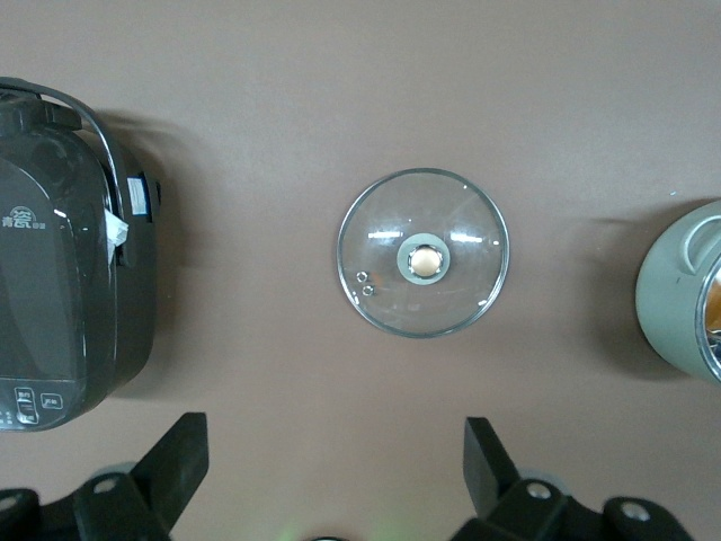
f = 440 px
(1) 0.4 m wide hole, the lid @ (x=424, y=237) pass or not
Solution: Yes
